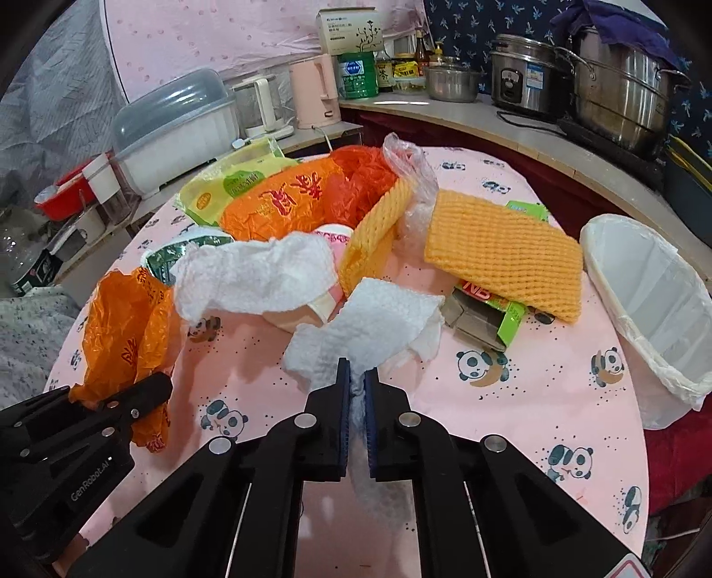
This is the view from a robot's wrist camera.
[request] From the camera, how far is the surface at 389,218 (inches)?
[reply] 7.1 inches or so.
[request] From the camera, how far is the surface at 484,178 (inches)?
[reply] 12.6 inches or so.
[request] From the camera, how far is the surface at 233,369 (inches)?
[reply] 7.1 inches or so.
[request] From the camera, how far is the surface at 516,202 (inches)?
[reply] 9.2 inches or so.
[request] From the camera, how far is the surface at 170,122 (inches)?
[reply] 19.4 inches or so.
[request] From the camera, how far is the surface at 215,395 (inches)?
[reply] 6.6 inches or so.
